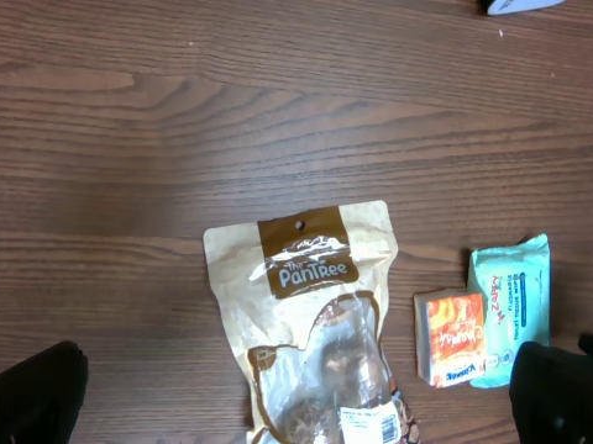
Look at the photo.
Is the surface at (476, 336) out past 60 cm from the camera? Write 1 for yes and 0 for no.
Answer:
0
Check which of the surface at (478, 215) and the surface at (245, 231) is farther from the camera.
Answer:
The surface at (478, 215).
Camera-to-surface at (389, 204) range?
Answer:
About 34.6 cm.
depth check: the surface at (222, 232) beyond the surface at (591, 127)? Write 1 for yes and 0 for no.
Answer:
0
